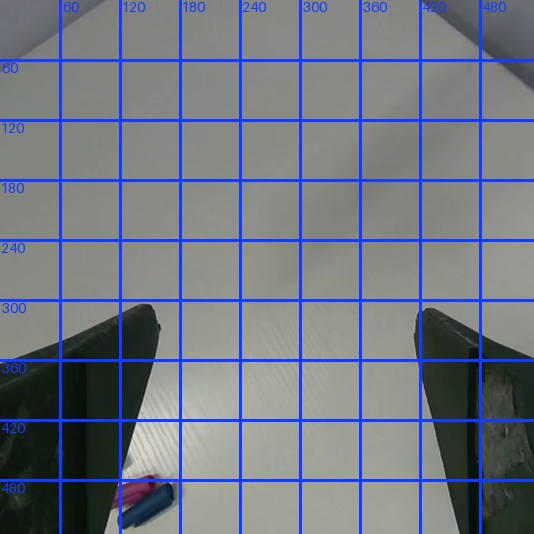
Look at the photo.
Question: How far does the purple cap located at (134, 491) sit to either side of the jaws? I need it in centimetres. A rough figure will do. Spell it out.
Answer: eleven centimetres to the left

